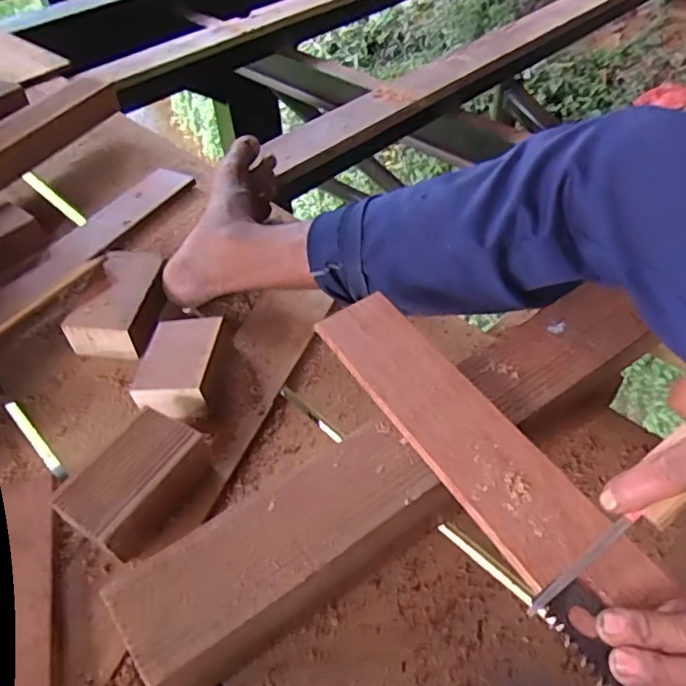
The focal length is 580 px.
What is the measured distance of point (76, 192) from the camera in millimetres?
799

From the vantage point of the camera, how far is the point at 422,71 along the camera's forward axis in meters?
1.026

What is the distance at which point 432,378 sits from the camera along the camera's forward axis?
43.8cm

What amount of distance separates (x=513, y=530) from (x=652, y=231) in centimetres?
24.2

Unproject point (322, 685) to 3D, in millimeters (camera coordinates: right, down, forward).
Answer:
(-13, 229, 390)

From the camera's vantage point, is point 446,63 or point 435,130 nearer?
point 446,63

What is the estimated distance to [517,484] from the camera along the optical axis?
0.380m

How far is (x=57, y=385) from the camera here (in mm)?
560

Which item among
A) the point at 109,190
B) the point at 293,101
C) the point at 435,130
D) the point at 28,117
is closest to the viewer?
the point at 28,117

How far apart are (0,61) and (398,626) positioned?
105.3cm

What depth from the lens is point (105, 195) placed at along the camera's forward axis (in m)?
0.819

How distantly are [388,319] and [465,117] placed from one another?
0.784 metres

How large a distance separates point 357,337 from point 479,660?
0.246 metres

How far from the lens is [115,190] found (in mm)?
820

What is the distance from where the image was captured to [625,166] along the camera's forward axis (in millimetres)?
445

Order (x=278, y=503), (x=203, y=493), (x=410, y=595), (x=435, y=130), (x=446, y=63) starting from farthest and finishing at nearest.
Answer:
(x=435, y=130) > (x=446, y=63) > (x=203, y=493) > (x=410, y=595) > (x=278, y=503)

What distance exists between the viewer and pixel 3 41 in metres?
1.018

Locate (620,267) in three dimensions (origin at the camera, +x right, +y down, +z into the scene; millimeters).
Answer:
(209, -57, 439)

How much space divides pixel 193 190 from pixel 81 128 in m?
0.168

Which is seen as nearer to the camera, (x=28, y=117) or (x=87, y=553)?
(x=87, y=553)

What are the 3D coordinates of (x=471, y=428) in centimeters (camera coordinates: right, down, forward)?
(8.9, 6.0, 40.6)

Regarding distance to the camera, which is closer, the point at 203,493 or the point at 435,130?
the point at 203,493

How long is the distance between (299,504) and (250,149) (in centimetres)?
46.0
